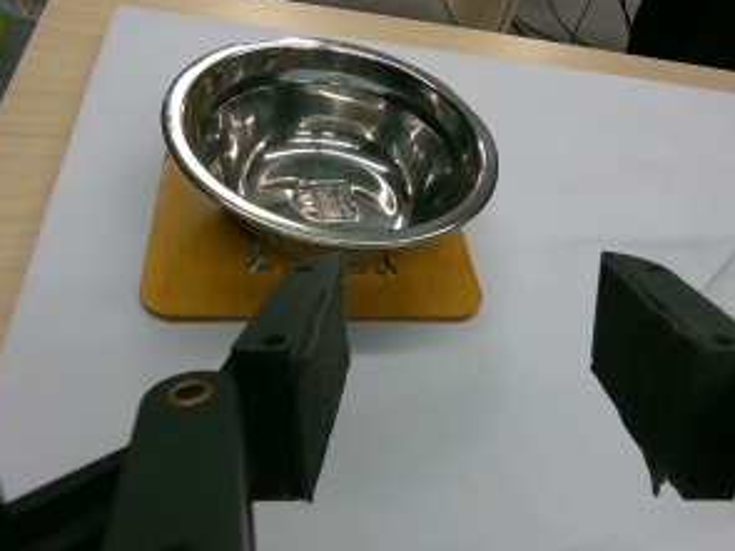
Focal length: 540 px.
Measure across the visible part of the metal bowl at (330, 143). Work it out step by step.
Actual span ~ 13.4 cm
Edge pixels: (164, 116), (498, 171)
Span in pixels = sqrt((498 - 164)**2 + (171 - 116)**2) = 338 px
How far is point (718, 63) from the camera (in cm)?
148.6
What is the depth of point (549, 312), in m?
0.26
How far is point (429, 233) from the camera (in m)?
0.20
